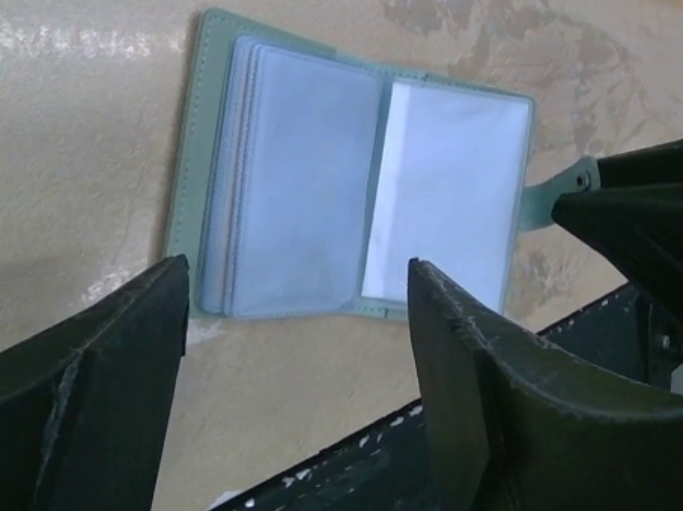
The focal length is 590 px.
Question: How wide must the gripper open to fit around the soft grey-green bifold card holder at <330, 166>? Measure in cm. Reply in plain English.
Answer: In reality, the soft grey-green bifold card holder at <330, 166> is 9.7cm wide.

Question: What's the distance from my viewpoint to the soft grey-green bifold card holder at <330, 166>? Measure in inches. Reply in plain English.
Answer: Along the camera's viewing axis, the soft grey-green bifold card holder at <330, 166> is 8.6in out.

